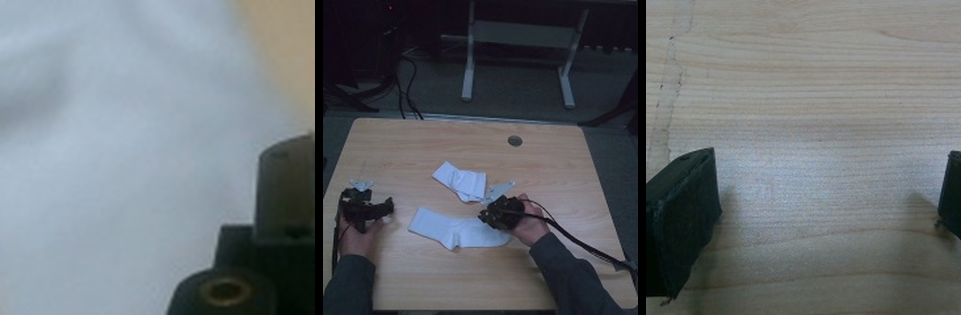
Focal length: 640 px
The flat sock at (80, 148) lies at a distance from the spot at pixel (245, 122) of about 0.039 m.
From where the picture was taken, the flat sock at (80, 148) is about 0.156 m away.
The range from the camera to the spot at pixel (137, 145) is 0.155 m.
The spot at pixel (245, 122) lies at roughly 0.155 m from the camera.
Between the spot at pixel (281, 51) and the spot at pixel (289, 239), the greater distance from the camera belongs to the spot at pixel (281, 51).
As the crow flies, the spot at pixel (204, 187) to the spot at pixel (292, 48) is 0.044 m.
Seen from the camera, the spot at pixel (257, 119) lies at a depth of 0.155 m.
